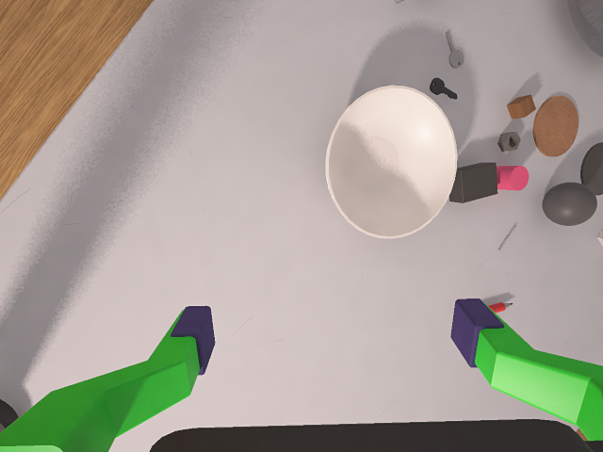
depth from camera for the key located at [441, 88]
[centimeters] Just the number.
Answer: 46.8
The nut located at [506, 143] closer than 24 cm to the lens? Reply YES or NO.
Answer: NO
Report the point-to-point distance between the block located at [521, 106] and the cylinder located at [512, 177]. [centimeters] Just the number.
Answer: 10.0
